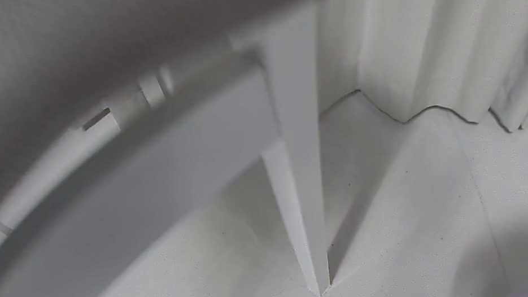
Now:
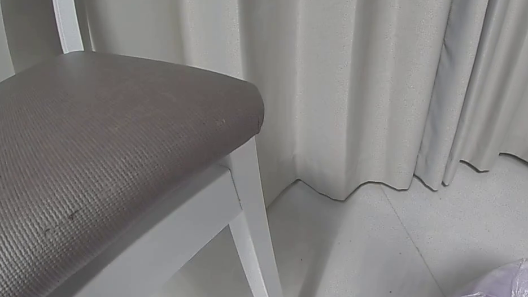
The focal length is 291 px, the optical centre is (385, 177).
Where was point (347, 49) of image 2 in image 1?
out of view
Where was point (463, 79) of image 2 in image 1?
out of view
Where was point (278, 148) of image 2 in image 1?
[339, 51]
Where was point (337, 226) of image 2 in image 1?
[394, 151]
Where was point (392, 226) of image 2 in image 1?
[456, 162]
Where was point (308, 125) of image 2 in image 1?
[379, 28]
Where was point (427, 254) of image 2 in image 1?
[489, 202]
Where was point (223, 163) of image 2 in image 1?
[253, 53]
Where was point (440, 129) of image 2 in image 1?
out of view
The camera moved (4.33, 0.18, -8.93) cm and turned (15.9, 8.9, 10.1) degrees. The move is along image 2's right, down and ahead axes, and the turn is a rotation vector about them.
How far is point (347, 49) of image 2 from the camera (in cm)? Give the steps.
Match in image 1: out of view, so can't triangulate
Depth ≈ 49.8 cm
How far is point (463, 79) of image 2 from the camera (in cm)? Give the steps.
Match in image 1: out of view, so can't triangulate
Depth ≈ 60.3 cm
